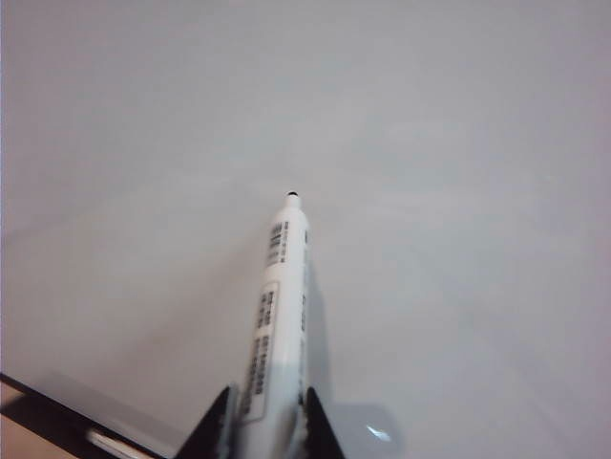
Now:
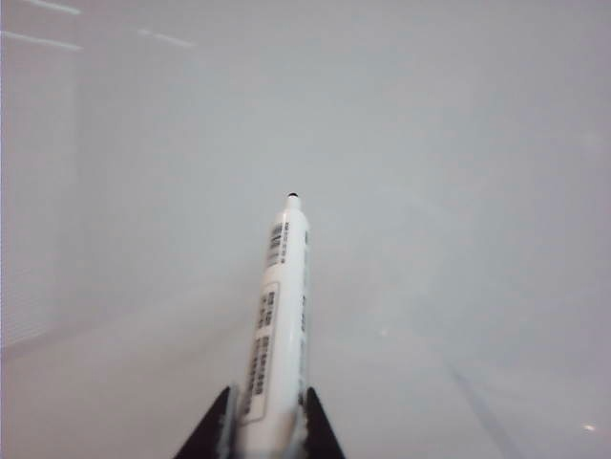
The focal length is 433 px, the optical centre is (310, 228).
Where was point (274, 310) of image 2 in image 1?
moved
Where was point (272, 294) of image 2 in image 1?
moved
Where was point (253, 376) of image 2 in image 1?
on the gripper
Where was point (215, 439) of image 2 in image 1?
on the gripper
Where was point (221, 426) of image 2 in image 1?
on the gripper
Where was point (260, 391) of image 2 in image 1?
on the gripper
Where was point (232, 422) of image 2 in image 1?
on the gripper
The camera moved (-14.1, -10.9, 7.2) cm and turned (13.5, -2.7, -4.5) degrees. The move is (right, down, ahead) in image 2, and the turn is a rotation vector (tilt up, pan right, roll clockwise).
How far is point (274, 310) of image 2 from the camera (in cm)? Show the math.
In image 1: it moved, so can't triangulate
Depth by eye ≈ 12.0 cm
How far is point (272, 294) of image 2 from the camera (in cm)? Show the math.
In image 1: it moved, so can't triangulate
Depth by eye ≈ 12.6 cm
